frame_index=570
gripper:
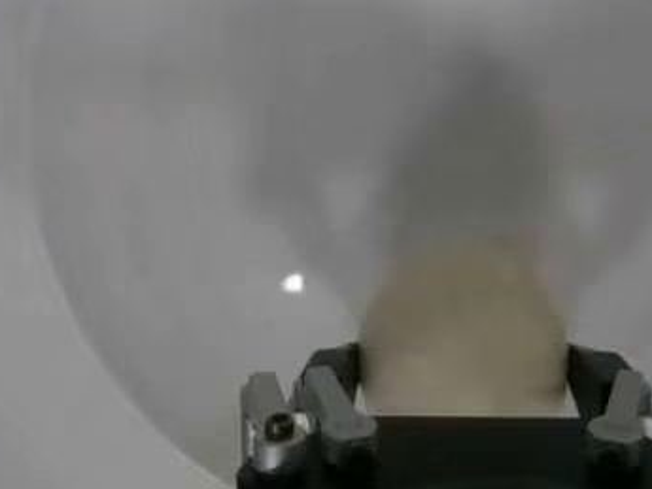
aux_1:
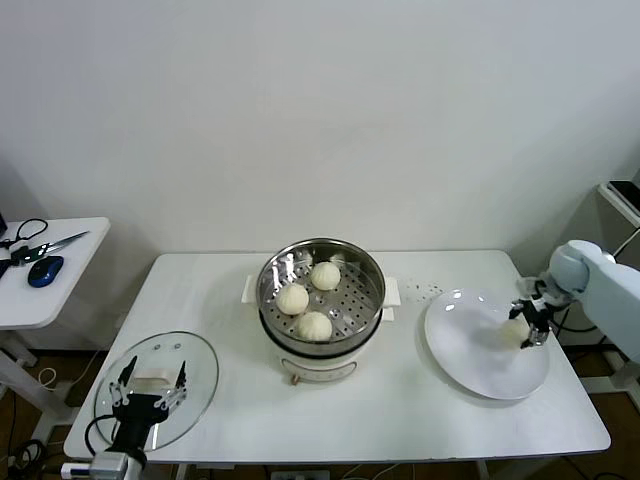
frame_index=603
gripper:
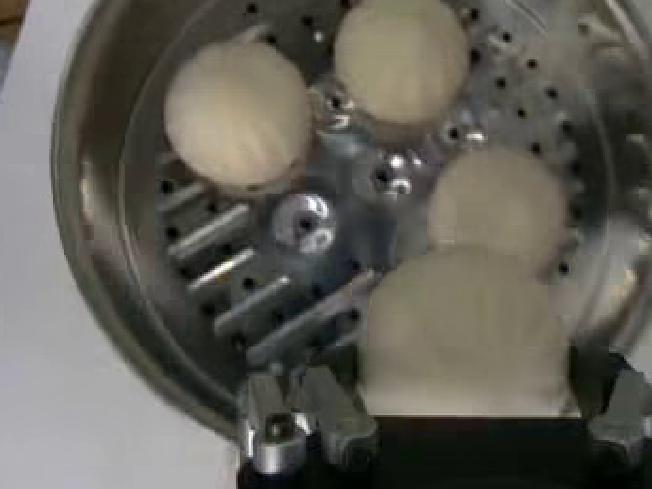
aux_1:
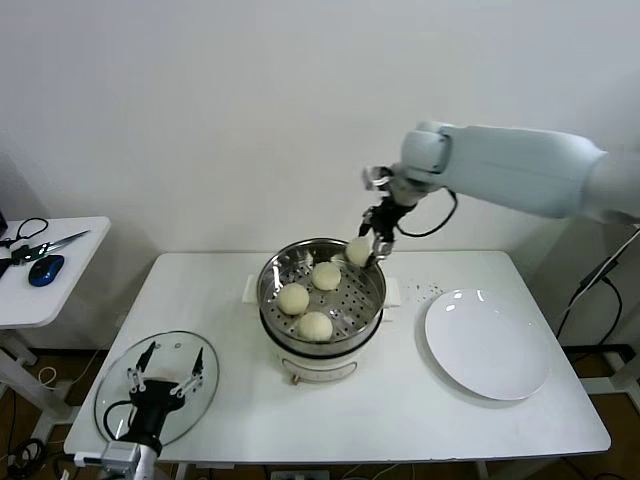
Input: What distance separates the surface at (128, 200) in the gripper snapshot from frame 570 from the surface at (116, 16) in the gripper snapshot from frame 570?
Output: approx. 68mm
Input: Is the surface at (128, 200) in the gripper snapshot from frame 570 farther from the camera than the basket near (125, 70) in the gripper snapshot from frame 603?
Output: no
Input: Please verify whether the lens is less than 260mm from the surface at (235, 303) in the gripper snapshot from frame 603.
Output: no
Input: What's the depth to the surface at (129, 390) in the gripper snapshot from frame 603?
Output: approx. 483mm
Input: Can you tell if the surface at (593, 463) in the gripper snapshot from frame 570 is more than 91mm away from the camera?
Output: yes
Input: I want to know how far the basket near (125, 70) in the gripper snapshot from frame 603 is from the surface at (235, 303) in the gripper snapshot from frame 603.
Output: approx. 135mm
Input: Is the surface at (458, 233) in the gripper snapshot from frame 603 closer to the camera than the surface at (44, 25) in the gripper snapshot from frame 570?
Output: no
